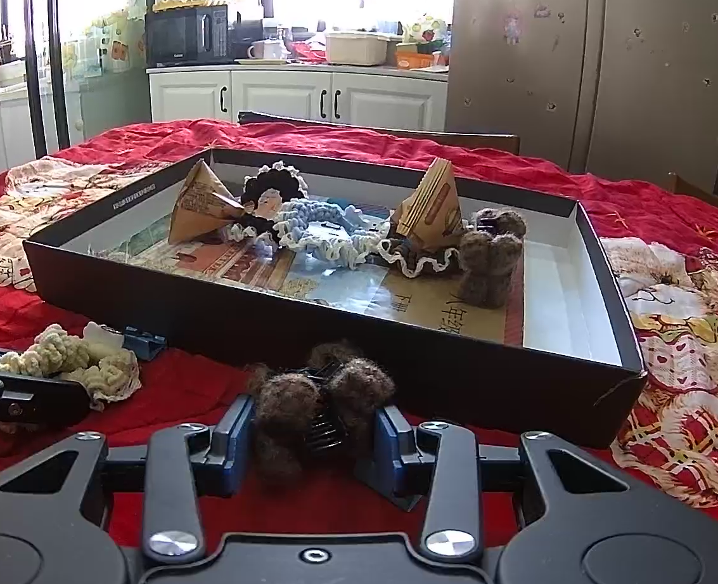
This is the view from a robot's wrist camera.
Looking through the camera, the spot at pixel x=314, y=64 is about 1.696 metres away.
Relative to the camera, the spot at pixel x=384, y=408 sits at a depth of 0.130 metres.
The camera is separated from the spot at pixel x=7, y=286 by 0.252 metres.
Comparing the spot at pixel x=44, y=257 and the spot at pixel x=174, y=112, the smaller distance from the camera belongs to the spot at pixel x=44, y=257.
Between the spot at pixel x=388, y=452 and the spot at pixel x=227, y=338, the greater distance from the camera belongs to the spot at pixel x=227, y=338.
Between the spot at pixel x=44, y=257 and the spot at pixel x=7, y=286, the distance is 0.068 metres.
